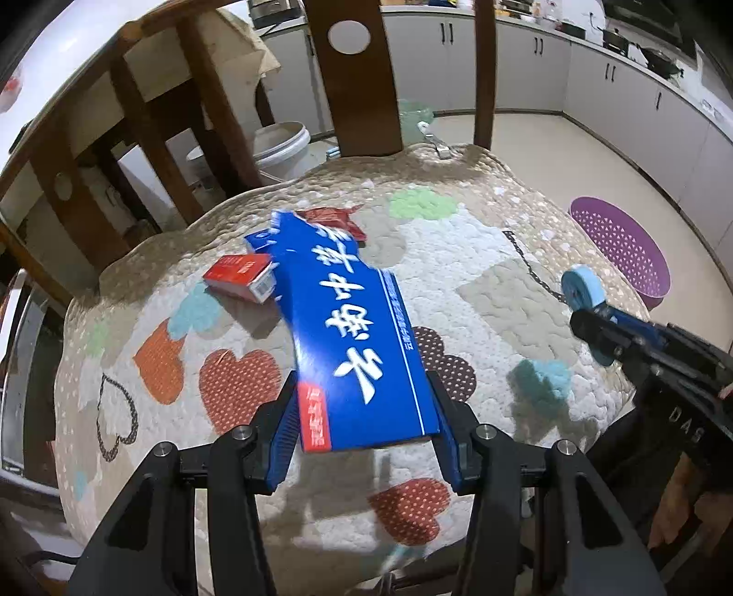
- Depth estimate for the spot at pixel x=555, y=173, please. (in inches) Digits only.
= 41.0
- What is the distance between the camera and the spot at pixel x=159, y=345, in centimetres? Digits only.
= 27.5
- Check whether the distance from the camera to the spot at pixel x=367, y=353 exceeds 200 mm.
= no
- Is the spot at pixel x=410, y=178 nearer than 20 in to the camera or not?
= yes
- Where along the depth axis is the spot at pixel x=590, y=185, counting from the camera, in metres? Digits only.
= 0.978
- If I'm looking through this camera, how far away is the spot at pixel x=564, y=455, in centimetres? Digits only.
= 5.6
